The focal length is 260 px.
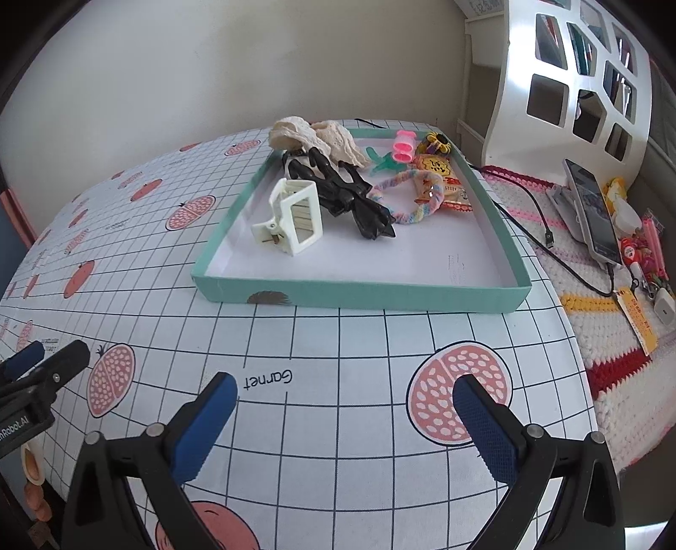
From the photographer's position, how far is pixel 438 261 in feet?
0.637

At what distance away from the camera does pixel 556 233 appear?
239 mm

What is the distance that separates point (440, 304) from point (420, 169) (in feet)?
0.540

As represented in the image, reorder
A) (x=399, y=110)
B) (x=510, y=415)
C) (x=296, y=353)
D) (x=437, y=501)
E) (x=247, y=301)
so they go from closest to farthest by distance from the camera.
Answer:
1. (x=510, y=415)
2. (x=437, y=501)
3. (x=296, y=353)
4. (x=247, y=301)
5. (x=399, y=110)

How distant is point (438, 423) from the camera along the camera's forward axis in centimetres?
11.7

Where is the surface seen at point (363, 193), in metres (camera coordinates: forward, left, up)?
(0.206, -0.021, 0.067)

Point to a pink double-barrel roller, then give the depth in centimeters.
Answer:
(404,152), 25.0 centimeters

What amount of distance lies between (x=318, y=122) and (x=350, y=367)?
60.5cm

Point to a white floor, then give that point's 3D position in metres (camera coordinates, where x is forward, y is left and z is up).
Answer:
(352, 338), at (0.157, -0.009, -0.039)

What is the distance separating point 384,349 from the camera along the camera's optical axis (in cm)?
15.1

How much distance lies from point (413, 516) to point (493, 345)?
117mm

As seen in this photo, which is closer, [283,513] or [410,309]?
[283,513]

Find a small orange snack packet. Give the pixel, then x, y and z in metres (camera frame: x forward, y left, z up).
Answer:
[442, 169], at (0.247, -0.110, 0.115)

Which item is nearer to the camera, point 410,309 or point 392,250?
point 410,309

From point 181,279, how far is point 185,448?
0.181 meters

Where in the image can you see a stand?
(566,212)

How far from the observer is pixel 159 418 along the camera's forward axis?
4.79 inches

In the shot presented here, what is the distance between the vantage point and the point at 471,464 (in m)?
0.098

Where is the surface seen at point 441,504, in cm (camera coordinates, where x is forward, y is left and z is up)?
(8.6, -5.3, -11.5)

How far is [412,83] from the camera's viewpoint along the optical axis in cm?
47.1

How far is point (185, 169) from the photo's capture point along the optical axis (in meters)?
0.397
